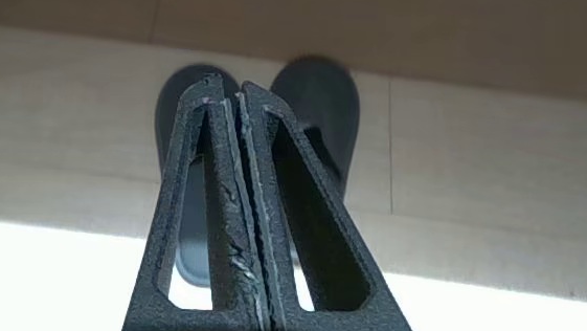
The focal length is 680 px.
Along the viewing direction, how far away is the surface at x=402, y=186, in centimeters? Reply in plain English.
The depth of the surface at x=402, y=186 is 80.5 centimetres.

What is the Euclidean distance between the surface at x=402, y=186 and the surface at x=116, y=250, in centimeters? Reply in plain English.
From the surface at x=402, y=186 to the surface at x=116, y=250 it is 33.1 centimetres.

What distance is there between the surface at x=581, y=182 and the surface at x=471, y=19, in centimeters? Reply in plain English.
The vector from the surface at x=581, y=182 to the surface at x=471, y=19 has a length of 25.2 centimetres.

How far into the scene is the surface at x=581, y=182, counting from the camera, in centimeters? Reply in plain English.
From where the picture was taken, the surface at x=581, y=182 is about 84.5 centimetres away.

Length of the straight line joining the surface at x=521, y=196 and the surface at x=174, y=81, in centimeters? Reply in plain English.
As the crow flies, the surface at x=521, y=196 to the surface at x=174, y=81 is 42.3 centimetres.

From where the camera is, is the surface at x=116, y=250 the more distant one compared to the surface at x=471, y=19?
no

i need the depth for the surface at x=521, y=196
[centimeters] Reply in plain English.
Measured from the camera, the surface at x=521, y=196 is 82.5 centimetres away.

